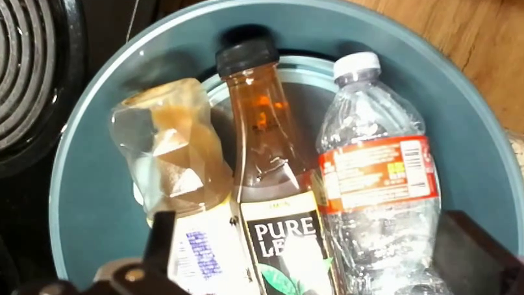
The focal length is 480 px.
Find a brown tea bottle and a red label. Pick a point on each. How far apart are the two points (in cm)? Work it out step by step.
Brown tea bottle: pixel (277, 175), depth: about 30.6 cm
Red label: pixel (378, 171), depth: about 26.3 cm
Gap in the image plane: about 5.0 cm
Depth gap = 30.6 - 26.3 = 4.3 cm
Distance = sqrt(gap in the image plane^2 + depth gap^2) = sqrt(5.0^2 + 4.3^2) = 6.6 cm
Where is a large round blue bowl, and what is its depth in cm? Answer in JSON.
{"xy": [320, 27], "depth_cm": 28.1}
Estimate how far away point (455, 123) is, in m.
0.280
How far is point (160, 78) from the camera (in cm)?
32.0
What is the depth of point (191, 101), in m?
0.318
